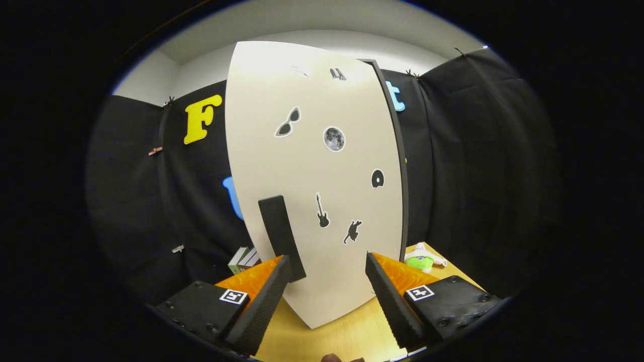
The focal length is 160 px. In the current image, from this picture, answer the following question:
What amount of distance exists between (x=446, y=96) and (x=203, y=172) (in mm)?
1529

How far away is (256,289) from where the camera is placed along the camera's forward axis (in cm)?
8.1

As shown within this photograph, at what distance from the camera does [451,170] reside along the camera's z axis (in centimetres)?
87.5

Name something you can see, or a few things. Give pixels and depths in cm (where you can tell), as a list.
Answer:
- handle (282,236)
- door (312,171)
- toy (421,259): 61.0 cm
- table (332,337)

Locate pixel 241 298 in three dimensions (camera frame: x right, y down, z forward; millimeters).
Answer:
(-47, 71, 62)

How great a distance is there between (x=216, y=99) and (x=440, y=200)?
1.624m

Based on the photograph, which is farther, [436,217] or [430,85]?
[436,217]

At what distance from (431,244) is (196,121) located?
1.938 meters

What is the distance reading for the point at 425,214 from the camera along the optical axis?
1.077 metres

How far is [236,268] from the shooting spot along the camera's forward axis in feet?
1.523

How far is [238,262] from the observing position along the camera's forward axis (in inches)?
19.00

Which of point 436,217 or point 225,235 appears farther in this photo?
point 436,217

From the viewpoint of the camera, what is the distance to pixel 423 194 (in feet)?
3.383

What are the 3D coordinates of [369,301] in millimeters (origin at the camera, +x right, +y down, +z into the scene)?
(166, 499, 468)

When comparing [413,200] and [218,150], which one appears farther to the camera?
[413,200]

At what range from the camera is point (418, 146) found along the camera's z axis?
95.0 cm

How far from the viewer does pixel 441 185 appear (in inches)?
38.51

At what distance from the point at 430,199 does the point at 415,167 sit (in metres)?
0.332
